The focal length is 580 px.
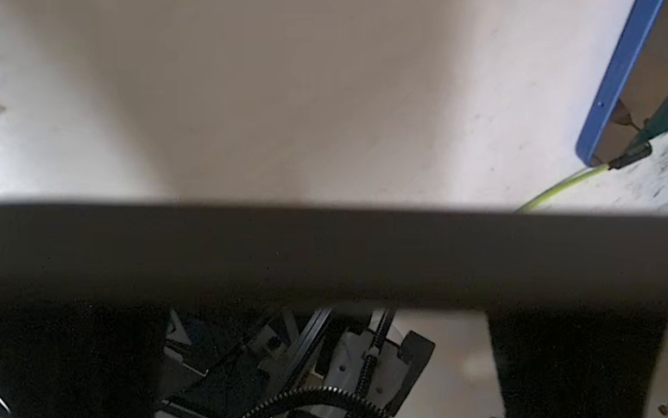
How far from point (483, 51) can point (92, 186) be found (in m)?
0.106

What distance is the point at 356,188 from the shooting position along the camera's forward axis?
0.176 metres

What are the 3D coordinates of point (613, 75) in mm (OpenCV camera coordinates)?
(95, -42, 197)

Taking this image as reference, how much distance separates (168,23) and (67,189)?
41mm

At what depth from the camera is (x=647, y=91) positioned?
0.672 feet

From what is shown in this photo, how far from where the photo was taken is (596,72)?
19.6 cm

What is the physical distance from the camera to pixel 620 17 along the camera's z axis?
0.180 m

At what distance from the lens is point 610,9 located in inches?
6.88

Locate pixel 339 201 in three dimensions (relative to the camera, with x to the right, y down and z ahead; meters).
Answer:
(0.002, -0.002, 0.176)

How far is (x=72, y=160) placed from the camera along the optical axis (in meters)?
0.118

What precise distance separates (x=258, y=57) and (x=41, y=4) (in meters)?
0.043

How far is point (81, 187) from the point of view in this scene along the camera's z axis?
0.123m

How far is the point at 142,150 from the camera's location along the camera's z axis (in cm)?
12.5

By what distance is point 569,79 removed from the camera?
0.191m

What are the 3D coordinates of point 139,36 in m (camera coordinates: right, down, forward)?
(-0.035, -0.029, 0.106)
